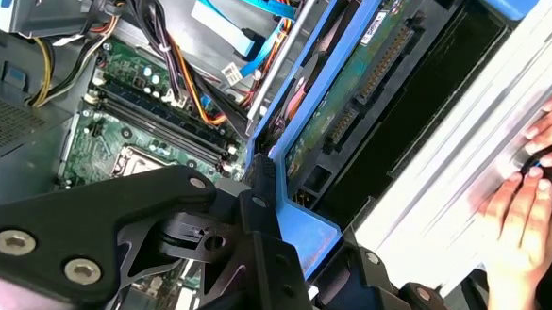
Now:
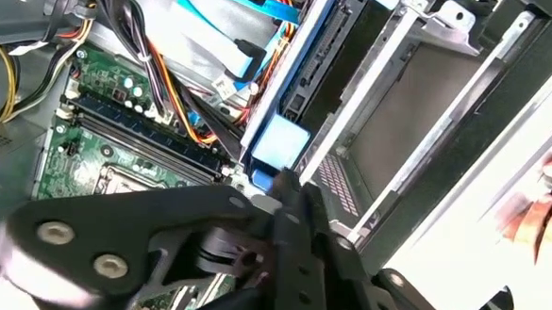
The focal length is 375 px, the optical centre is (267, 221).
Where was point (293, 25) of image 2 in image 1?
[290, 21]
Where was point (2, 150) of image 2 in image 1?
[36, 130]
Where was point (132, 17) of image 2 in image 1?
[156, 14]
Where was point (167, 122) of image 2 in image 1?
[181, 106]
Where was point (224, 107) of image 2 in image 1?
[230, 94]
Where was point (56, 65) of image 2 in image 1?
[84, 56]
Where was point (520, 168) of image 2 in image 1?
[493, 149]
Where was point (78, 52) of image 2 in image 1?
[104, 44]
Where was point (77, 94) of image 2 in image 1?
[103, 81]
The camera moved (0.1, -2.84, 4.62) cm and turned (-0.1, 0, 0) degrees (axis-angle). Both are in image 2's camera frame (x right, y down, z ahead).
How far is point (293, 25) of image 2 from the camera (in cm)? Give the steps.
Match in image 1: (290, 21)
Lens distortion: small
With the camera's turn undone = (290, 21) rotated by (0.1, 0, 0) degrees = (290, 20)
Disparity in y = 20 - 25 = -5 px, too small to triangulate
Estimated depth ≈ 22.7 cm
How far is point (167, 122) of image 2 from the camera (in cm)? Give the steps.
Match in image 1: (181, 106)
Lens distortion: small
With the camera's turn undone = (181, 106) rotated by (0.1, 0, 0) degrees = (181, 105)
Disparity in y = 105 - 122 = -17 px
Pixels from centre = 105 - 221 = -116 px
Depth = (focal length · move down - pixels from centre · move ahead) / disparity = (375 · (-2.84) - (-116) · 4.62) / (-17) = (-1065 - (-535.92)) / (-17) = -529.08 / (-17) = 31.1 cm
